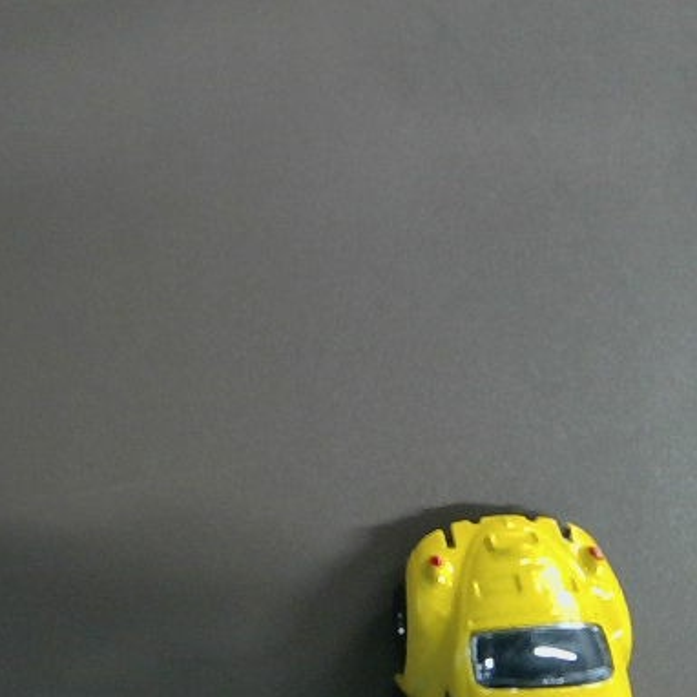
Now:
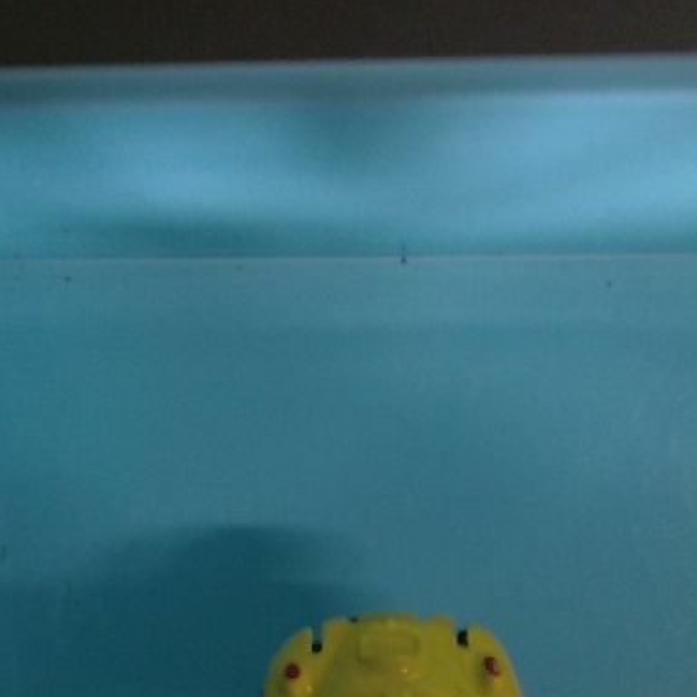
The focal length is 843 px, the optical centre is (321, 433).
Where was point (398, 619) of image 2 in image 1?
moved
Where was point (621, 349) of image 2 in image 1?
out of view
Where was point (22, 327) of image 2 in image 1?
out of view
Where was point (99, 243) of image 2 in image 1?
out of view
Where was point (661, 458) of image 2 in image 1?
out of view
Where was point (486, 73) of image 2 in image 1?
out of view
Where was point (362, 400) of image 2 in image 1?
out of view
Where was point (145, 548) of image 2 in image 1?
out of view
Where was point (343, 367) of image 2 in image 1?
out of view
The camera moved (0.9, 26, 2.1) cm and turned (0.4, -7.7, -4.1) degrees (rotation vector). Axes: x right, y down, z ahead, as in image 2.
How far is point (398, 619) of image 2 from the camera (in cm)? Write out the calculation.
In image 1: it moved, so can't triangulate
Depth ≈ 14.8 cm
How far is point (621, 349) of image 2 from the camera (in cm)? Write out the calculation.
In image 1: out of view, so can't triangulate
Depth ≈ 18.4 cm
